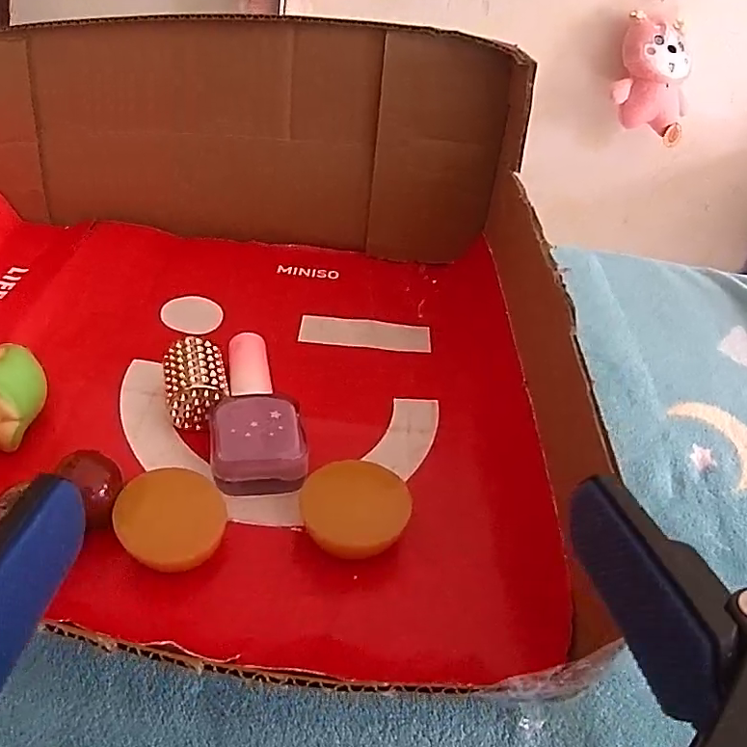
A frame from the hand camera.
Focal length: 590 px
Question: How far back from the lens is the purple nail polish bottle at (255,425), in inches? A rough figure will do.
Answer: 8 inches from the camera.

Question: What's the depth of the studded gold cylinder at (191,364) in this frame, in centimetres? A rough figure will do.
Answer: That's 23 centimetres.

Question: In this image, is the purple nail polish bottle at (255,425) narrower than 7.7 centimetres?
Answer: yes

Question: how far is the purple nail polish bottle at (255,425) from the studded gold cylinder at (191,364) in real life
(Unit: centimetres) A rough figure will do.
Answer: 4 centimetres or so.

